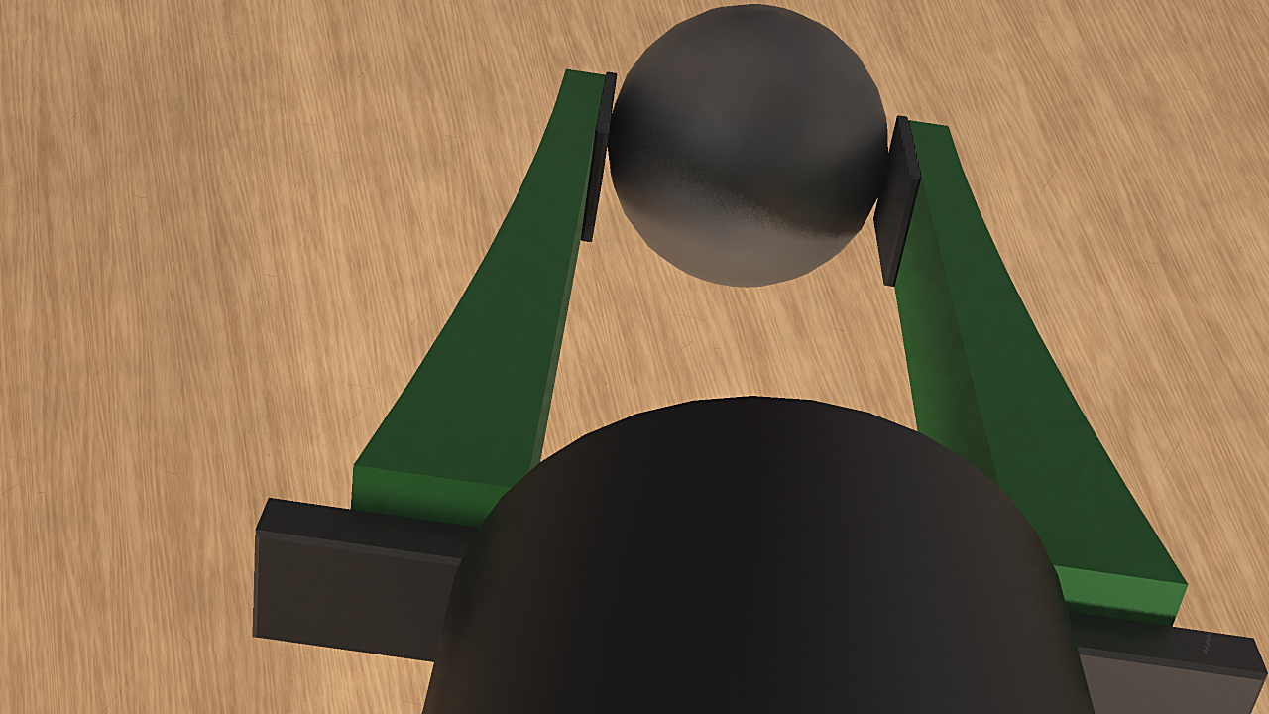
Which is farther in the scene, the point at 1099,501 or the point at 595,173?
the point at 595,173

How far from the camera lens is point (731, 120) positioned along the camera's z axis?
23.8 centimetres

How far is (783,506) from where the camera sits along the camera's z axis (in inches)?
5.02

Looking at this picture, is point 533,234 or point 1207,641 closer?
point 1207,641

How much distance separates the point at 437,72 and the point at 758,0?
0.32 meters

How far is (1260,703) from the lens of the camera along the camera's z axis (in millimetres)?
1282

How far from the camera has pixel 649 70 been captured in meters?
0.25

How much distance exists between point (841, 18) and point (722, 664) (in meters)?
1.57

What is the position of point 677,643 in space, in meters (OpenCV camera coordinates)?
(0.003, 0.019, 0.115)

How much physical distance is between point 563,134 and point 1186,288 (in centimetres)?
133.4

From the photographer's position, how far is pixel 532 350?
17.8cm

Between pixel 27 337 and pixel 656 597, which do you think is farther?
pixel 27 337

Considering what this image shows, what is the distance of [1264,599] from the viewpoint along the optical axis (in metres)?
1.32

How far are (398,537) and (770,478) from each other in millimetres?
40

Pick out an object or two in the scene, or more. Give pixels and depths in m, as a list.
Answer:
- ball (748, 145): 0.237 m

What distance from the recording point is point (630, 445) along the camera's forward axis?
139 mm

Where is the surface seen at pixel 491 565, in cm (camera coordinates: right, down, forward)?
(-1.2, 1.7, 13.8)

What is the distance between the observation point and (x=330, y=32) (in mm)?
1635
